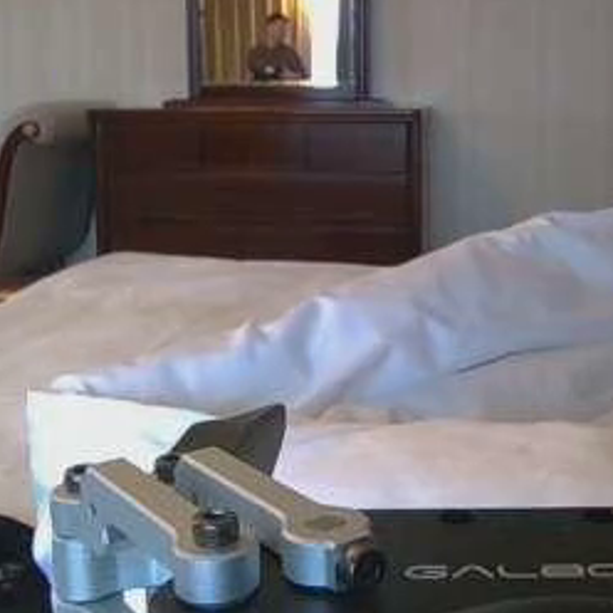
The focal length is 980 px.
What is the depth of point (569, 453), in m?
0.41
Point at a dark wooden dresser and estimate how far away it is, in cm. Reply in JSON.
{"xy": [307, 181], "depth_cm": 321.4}
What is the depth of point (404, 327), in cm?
72.4
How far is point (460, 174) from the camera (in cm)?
362.2
